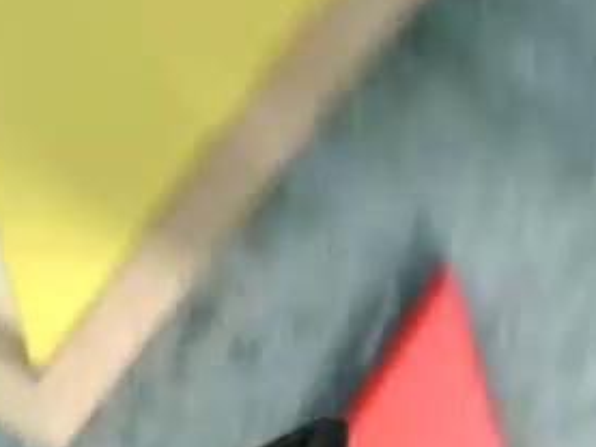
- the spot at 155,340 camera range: 16 cm
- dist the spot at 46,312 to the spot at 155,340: 2 cm
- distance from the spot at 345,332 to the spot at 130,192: 4 cm
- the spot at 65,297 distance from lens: 15 cm
